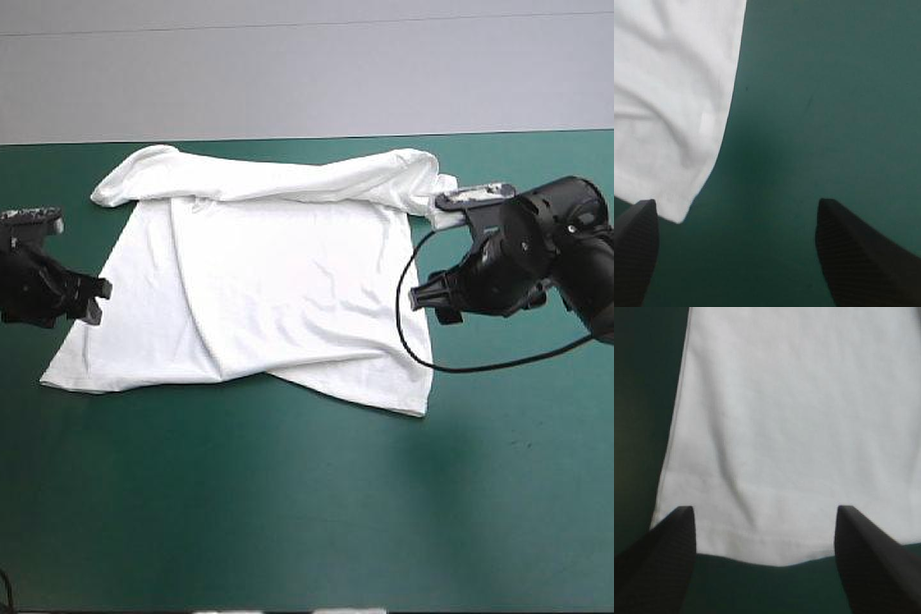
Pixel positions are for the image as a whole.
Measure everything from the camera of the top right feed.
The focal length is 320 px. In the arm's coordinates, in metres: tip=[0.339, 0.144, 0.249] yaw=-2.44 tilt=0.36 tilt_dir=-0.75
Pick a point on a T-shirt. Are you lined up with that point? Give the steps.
T-shirt: at (624, 96)
Where the gripper would land: (740, 173)
Gap right in the image ~ -0.104 m
Gap up in the image ~ 0.067 m
Image right, in the arm's axes = (cos(yaw), sin(yaw)) = (cos(-2.44), sin(-2.44)) = (-0.764, -0.645)
Image up, in the arm's axes = (-sin(yaw), cos(yaw)) = (0.645, -0.764)
Move = gap right * image right + gap up * image up = -0.104 * (-0.764, -0.645) + 0.067 * (0.645, -0.764) = (0.123, 0.016) m
Goal = tip + move = (0.339, 0.144) + (0.123, 0.016) = (0.462, 0.160) m
Distance to move = sqrt(0.123**2 + 0.016**2) = 0.124 m
Lined up (within 0.02 m)? 0.124 >= 0.02, so no
